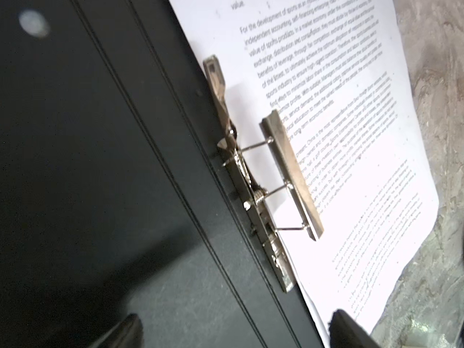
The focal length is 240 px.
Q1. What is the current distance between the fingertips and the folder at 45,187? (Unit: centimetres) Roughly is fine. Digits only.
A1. 8

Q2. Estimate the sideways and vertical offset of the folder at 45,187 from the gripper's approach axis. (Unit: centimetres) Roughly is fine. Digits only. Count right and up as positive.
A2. -7, 5

